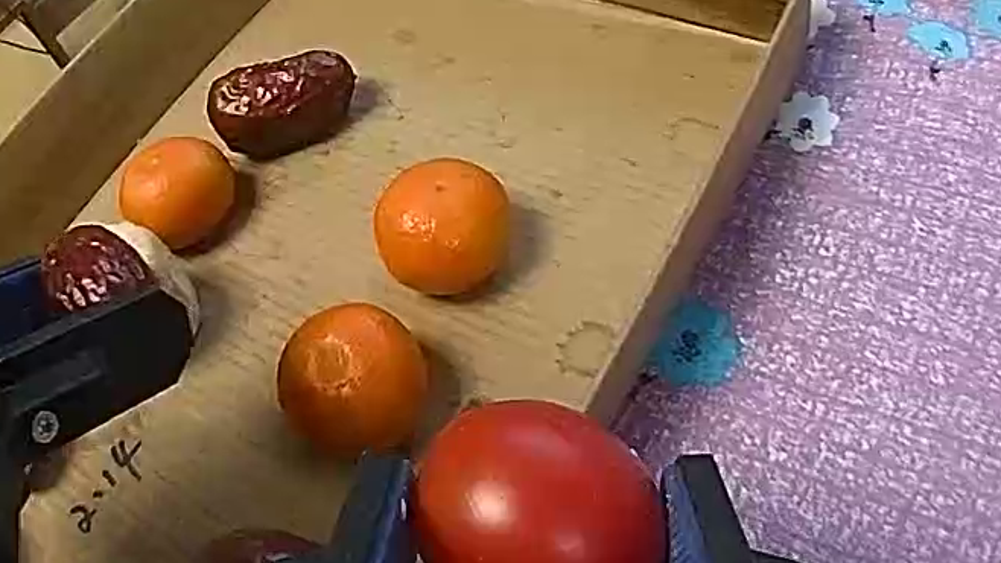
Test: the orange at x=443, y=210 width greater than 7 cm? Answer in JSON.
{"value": false}

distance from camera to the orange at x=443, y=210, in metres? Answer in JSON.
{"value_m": 0.214}

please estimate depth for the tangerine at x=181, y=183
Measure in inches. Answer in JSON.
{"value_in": 9.6}

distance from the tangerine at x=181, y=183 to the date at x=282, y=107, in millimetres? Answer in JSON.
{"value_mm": 37}

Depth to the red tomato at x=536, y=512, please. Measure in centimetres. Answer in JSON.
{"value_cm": 10.5}

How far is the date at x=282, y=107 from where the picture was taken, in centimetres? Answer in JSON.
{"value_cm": 26.0}

